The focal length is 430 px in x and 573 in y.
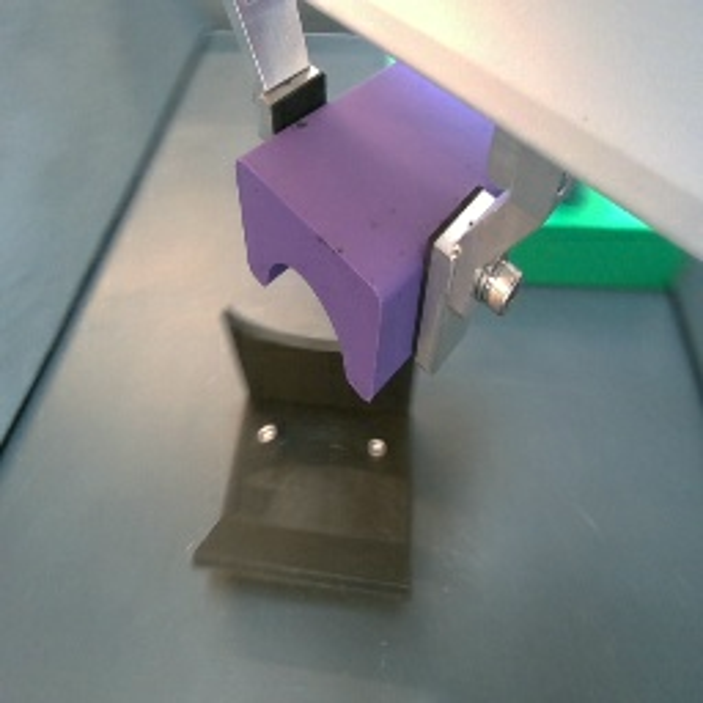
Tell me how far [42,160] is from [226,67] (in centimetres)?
24.3

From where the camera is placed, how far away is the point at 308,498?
278mm

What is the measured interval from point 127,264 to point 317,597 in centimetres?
27.8

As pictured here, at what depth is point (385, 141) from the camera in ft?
0.432

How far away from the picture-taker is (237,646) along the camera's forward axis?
248 millimetres

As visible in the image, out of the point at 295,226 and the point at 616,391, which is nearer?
the point at 295,226

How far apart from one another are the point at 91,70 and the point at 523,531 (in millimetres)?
504

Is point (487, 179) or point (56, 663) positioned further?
point (56, 663)

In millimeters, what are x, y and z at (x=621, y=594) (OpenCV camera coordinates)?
(166, 109, 253)

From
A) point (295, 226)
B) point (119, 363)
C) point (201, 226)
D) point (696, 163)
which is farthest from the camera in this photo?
point (201, 226)

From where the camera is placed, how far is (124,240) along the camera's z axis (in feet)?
1.314

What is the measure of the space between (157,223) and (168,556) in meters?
0.243

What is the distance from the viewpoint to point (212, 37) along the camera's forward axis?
0.568m

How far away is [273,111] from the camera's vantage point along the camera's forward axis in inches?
5.26

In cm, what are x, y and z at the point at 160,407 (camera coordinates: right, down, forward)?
(-13.7, 3.2, 31.9)

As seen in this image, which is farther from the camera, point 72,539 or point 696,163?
point 72,539

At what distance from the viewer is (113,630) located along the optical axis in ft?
0.830

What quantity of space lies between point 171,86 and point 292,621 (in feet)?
1.517

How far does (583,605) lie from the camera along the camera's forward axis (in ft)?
0.822

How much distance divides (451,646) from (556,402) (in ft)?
0.497

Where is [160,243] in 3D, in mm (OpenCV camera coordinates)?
(-170, -76, 397)

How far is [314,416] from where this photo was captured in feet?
0.997

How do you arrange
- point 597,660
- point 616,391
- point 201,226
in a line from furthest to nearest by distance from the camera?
point 201,226
point 616,391
point 597,660
